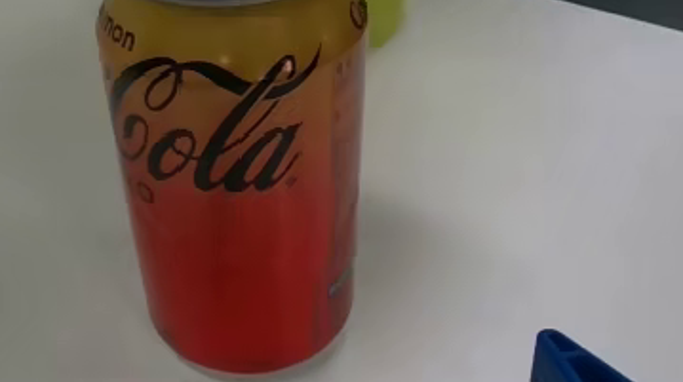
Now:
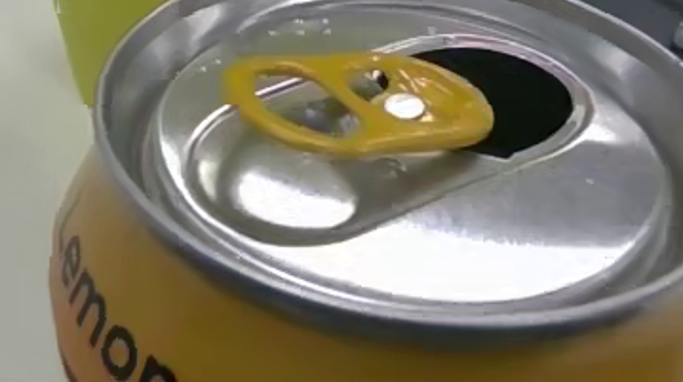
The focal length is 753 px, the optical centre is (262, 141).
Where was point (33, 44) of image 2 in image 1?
[92, 1]
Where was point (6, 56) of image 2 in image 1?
[73, 9]
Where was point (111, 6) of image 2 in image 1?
out of view
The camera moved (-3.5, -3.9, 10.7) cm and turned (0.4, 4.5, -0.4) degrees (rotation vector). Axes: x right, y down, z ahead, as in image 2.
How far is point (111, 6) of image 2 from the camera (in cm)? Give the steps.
Match in image 1: out of view, so can't triangulate
Depth: about 24.3 cm
